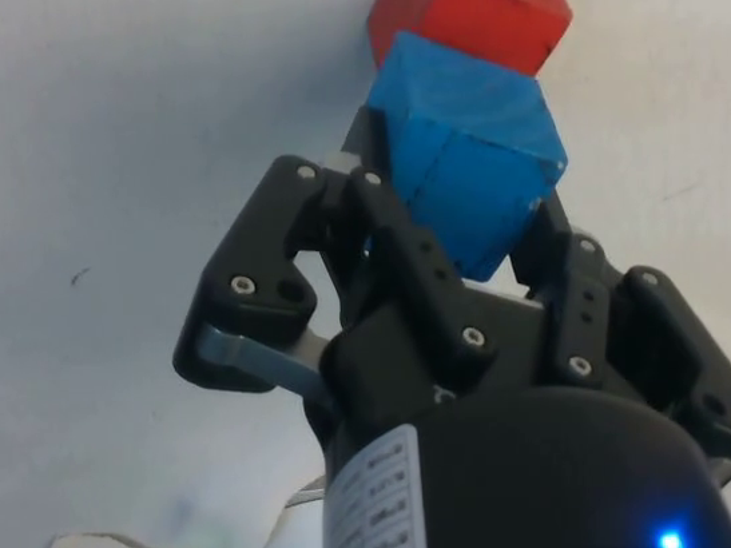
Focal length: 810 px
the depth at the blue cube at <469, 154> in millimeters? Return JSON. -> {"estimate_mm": 217}
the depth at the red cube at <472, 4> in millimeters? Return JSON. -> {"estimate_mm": 260}
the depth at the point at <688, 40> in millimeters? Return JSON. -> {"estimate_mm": 341}
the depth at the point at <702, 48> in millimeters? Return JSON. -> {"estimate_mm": 344}
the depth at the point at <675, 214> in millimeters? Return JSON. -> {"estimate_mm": 414}
